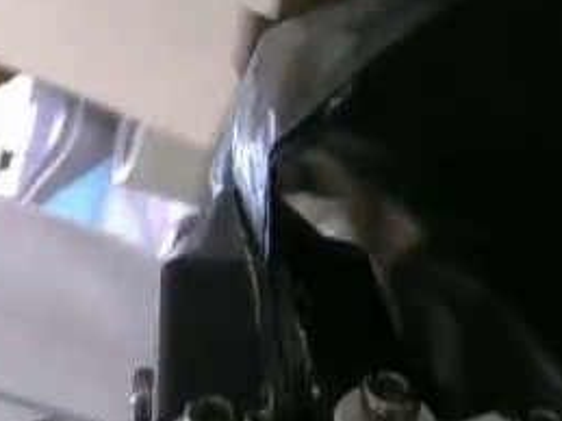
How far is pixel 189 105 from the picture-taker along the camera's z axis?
0.777 metres

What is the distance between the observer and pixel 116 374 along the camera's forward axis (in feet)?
4.488

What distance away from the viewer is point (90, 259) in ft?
4.545

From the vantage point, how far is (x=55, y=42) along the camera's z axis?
0.718 meters

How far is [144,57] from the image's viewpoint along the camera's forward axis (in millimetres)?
726

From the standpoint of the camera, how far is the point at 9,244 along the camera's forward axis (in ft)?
4.304
